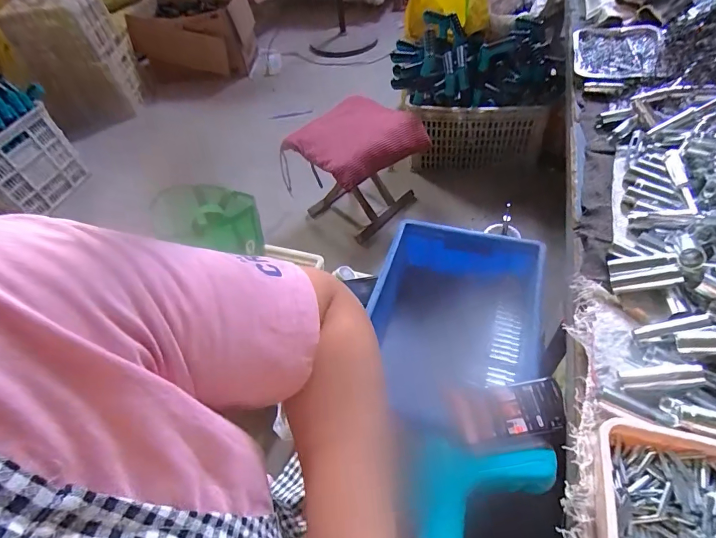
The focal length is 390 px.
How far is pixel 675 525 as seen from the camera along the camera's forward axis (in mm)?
299

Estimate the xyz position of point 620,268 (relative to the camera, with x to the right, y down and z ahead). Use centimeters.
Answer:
(32.0, -0.1, 45.0)

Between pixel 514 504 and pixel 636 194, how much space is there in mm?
450

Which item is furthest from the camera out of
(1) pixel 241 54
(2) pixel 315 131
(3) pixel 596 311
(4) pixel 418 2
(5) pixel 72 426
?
(1) pixel 241 54

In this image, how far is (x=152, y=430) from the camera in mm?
186

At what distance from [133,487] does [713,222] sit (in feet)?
1.979

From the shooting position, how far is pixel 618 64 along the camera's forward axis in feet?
2.615

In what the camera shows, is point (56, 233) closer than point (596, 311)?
Yes

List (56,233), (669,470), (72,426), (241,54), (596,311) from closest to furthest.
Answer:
(72,426) < (56,233) < (669,470) < (596,311) < (241,54)

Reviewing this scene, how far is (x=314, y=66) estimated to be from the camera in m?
2.434

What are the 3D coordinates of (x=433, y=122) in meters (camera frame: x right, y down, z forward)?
(0.282, -0.538, 1.403)

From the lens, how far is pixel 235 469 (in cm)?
23.6

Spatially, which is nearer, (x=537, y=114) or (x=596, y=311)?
(x=596, y=311)

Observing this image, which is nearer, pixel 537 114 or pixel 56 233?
pixel 56 233

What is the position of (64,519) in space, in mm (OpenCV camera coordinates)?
(-108, 92, 154)

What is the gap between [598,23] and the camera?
93.7cm

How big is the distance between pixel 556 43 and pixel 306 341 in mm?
1574

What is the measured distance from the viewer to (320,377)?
0.993ft

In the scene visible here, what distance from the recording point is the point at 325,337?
31.0cm

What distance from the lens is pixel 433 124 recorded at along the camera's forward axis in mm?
1408

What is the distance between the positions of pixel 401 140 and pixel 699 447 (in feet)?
3.468

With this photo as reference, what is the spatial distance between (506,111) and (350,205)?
652mm

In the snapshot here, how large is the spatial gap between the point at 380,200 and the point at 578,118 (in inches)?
36.21
